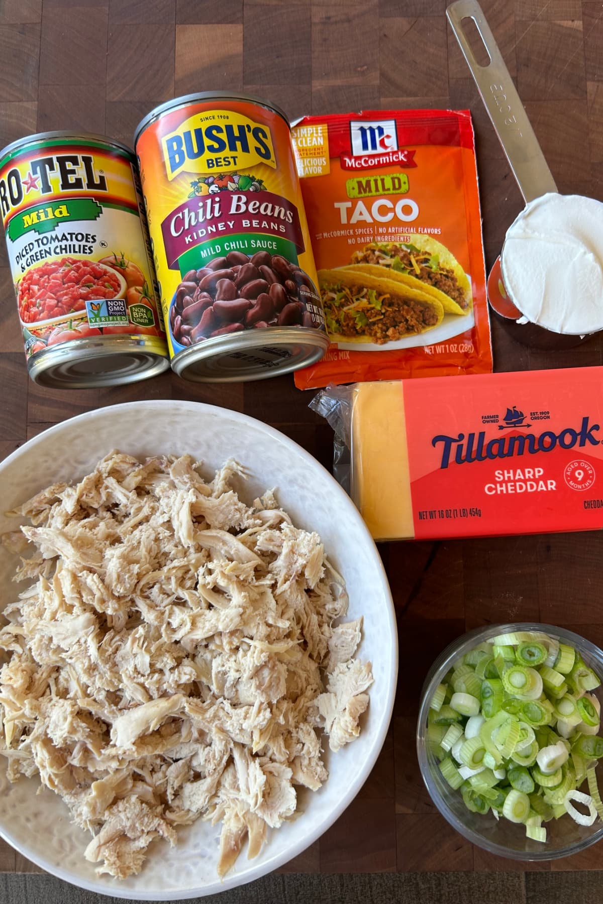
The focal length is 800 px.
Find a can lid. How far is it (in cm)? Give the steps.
Location: (252, 355)
Opposite edges: (172, 368), (327, 343)
Size in pixels = √((327 - 172)² + (368 - 343)²) = 157 px
True size ≈ 7.2 cm
Distance from the camera = focal length × true size / size in pixels = 800 × 7.2 / 157 = 36.7 cm
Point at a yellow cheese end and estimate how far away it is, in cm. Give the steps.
Location: (381, 461)
Opposite edges: (373, 383), (388, 539)
Size in pixels = √((388 - 373)² + (539 - 383)²) = 157 px
True size ≈ 7.2 cm
Distance from the camera = focal length × true size / size in pixels = 800 × 7.2 / 157 = 36.7 cm
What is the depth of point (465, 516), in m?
0.37
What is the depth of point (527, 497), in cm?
37.0
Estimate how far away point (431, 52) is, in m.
0.42
